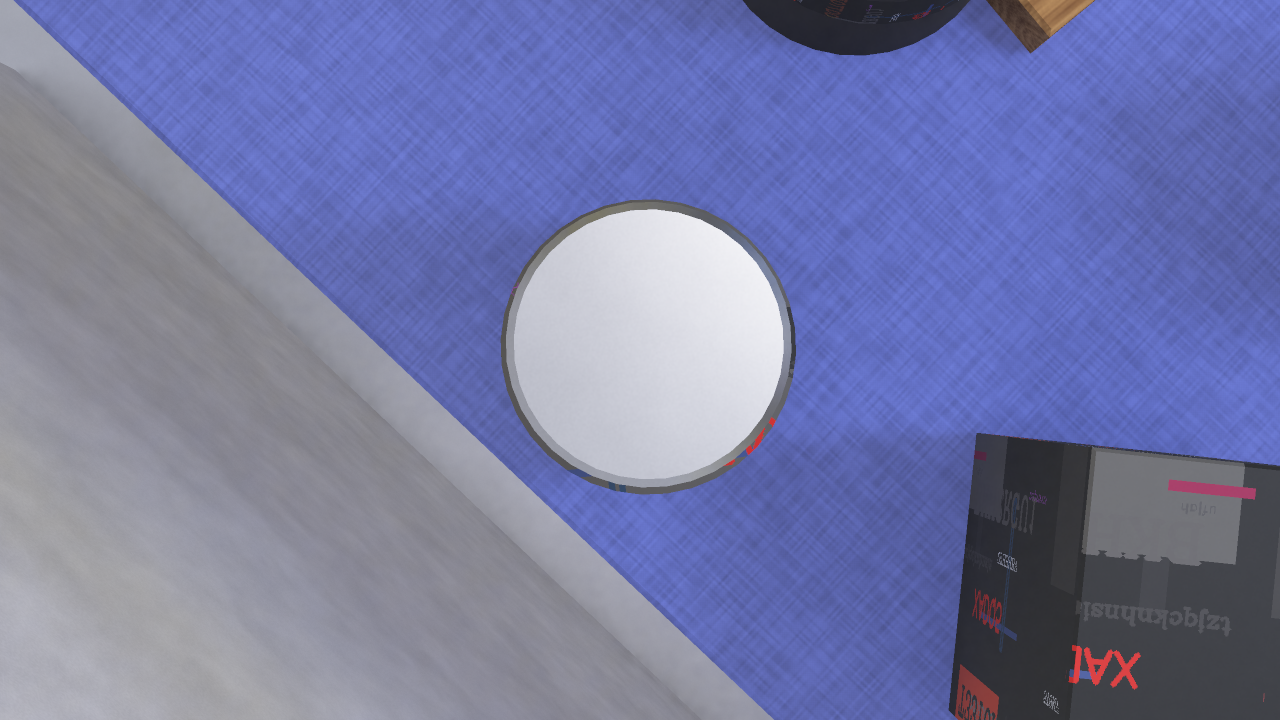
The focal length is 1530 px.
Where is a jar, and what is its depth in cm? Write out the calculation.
Position in the image: (648, 346)
Edge pixels: (582, 478), (714, 215)
Size in the image = sqrt((714 - 582)^2 + (478 - 215)^2) = 294 px
Real size: about 6.8 cm
Depth = focal length * real size / size in the image = 1530 * 6.8 / 294 = 35.4 cm
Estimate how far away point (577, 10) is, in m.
0.462
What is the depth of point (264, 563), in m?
0.618
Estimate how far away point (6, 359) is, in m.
0.575
